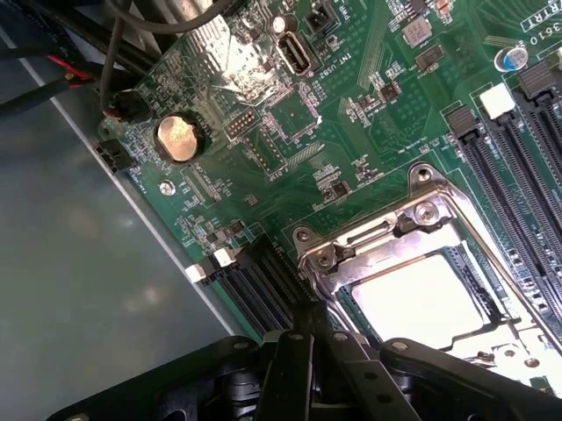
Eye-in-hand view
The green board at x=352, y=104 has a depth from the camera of 126 millimetres.
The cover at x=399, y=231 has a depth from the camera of 135 millimetres.
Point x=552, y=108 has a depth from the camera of 103 millimetres.
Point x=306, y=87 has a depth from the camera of 129 millimetres.
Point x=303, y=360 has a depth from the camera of 93 millimetres.
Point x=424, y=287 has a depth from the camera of 137 millimetres.
